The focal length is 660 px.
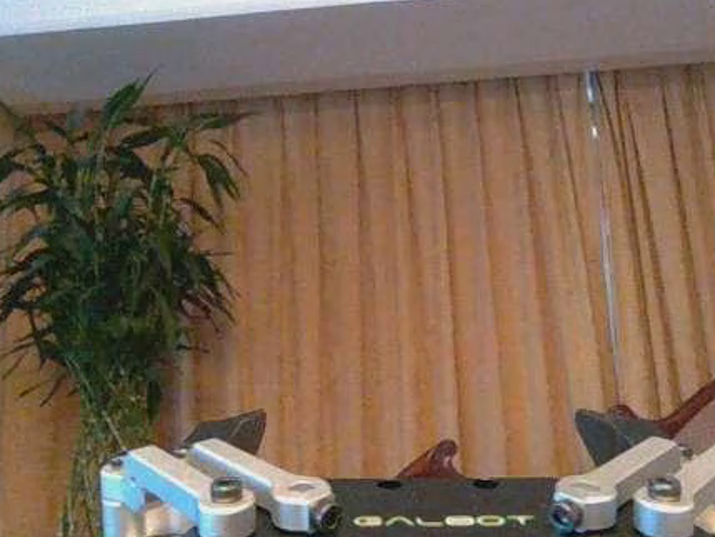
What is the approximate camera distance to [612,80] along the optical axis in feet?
9.11

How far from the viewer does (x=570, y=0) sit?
2.10 metres

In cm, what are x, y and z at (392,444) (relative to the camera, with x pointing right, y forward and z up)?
(14.1, 259.6, -69.7)

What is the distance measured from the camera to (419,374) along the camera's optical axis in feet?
8.62

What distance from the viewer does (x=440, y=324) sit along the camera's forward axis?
264.3 cm

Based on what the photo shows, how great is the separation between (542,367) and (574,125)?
102.3cm

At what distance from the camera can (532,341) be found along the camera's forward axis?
2.60m

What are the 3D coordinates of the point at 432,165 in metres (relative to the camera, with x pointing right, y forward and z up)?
(0.320, 2.772, 0.434)

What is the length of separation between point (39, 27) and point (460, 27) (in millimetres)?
1399

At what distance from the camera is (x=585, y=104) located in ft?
9.00

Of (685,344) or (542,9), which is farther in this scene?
(685,344)

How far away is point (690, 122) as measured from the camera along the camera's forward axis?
2.72m

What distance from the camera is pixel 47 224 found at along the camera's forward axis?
81.30 inches

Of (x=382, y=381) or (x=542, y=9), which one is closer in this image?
(x=542, y=9)

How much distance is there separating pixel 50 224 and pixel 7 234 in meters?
0.90

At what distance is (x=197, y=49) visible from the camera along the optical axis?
7.730 ft

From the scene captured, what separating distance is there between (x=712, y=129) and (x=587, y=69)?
0.59 m

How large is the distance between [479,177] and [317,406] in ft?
3.79

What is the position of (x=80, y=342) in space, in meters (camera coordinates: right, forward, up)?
(-0.832, 2.018, -0.224)

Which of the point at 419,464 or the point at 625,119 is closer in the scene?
the point at 419,464

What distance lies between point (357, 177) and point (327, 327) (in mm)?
648
